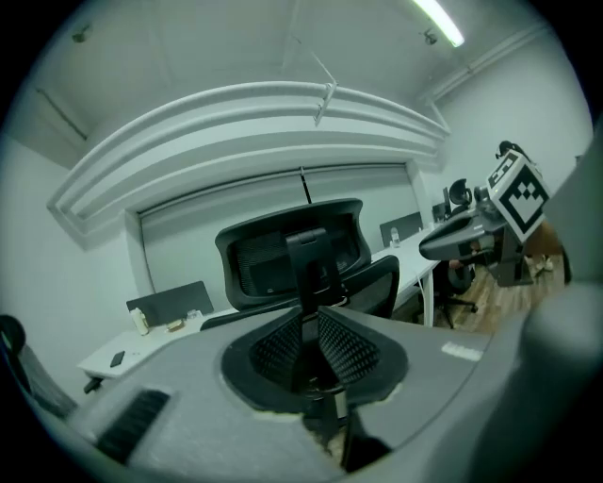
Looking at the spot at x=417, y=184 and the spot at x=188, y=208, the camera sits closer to the spot at x=188, y=208.
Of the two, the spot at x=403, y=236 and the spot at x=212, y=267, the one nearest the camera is the spot at x=212, y=267.
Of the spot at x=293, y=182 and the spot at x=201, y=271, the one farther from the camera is the spot at x=293, y=182.
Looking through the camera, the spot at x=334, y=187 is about one hundred forty-three centimetres away.
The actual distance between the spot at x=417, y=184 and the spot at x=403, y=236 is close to one hundred six centimetres.
